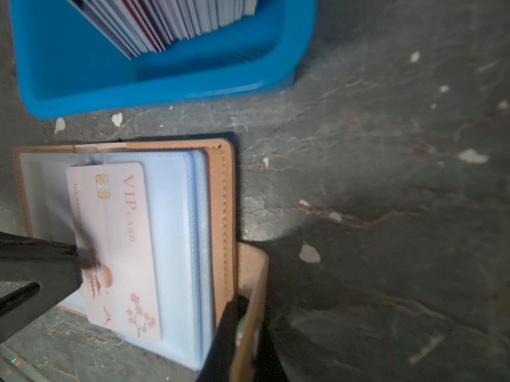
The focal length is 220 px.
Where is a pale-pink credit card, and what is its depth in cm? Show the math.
Pixel: (105, 188)
Edge pixels: (104, 164), (123, 333)
Size in pixels = sqrt((123 - 104)^2 + (333 - 164)^2) = 170 px
True size ≈ 8.6 cm
Distance from the camera = focal length * true size / size in pixels = 220 * 8.6 / 170 = 11.1 cm
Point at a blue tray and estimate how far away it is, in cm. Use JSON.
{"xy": [77, 76], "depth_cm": 8.5}
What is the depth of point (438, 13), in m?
0.062
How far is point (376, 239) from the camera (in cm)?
7.5
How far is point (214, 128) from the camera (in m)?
0.094
